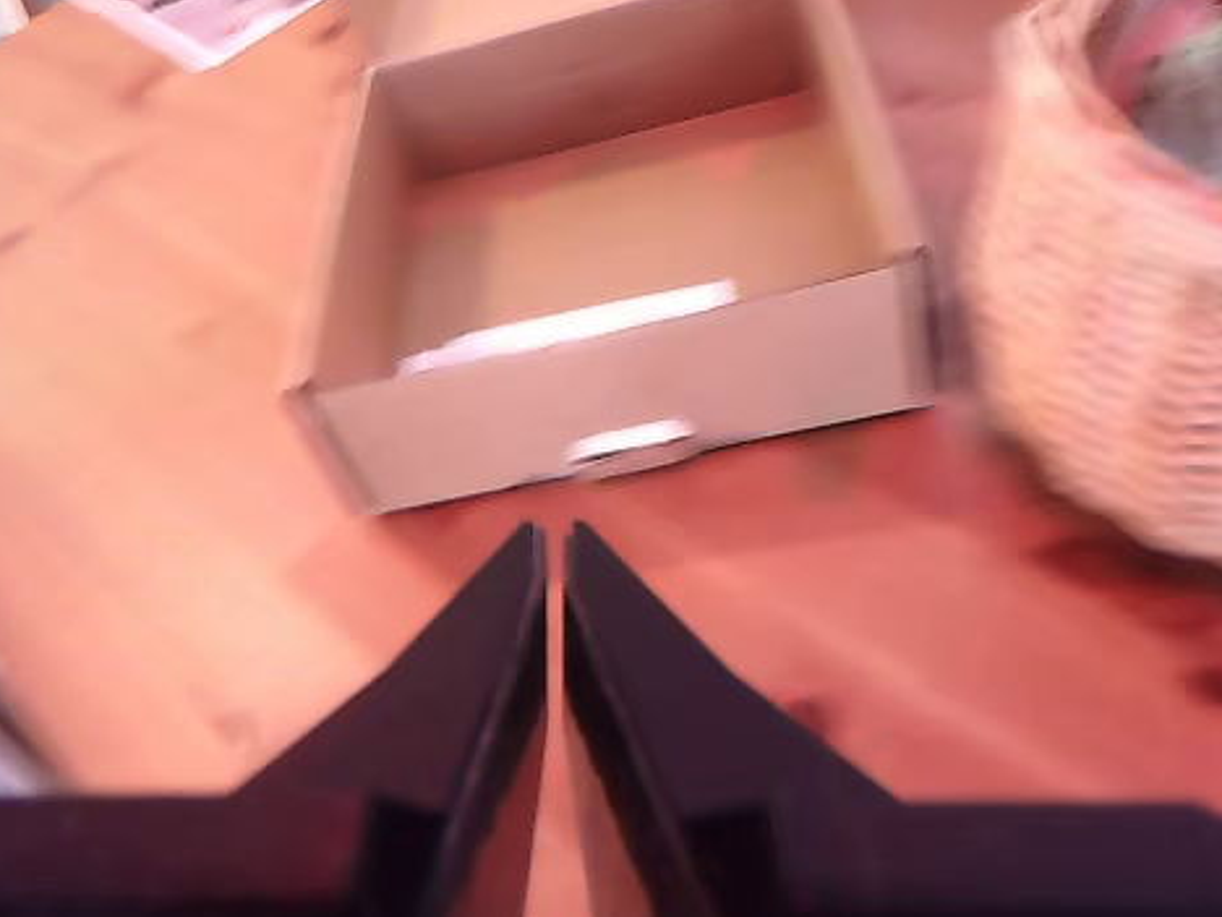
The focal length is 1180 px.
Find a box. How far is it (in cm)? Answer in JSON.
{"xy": [625, 246], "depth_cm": 48.6}
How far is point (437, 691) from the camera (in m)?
0.09
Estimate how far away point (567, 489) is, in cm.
40.5
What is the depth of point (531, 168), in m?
0.54
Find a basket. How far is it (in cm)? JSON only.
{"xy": [1163, 317], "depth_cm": 26.4}
